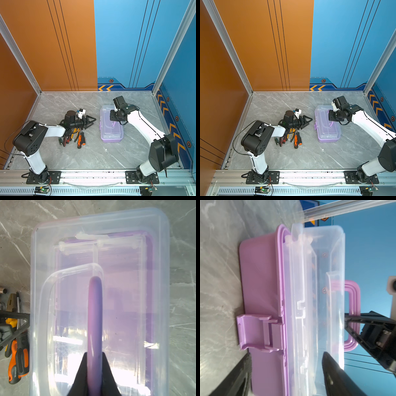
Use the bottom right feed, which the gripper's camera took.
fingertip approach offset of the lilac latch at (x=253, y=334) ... 55 millimeters
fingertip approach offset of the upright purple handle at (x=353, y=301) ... 104 millimeters
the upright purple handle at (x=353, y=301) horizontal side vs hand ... right
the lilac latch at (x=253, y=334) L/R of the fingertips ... left
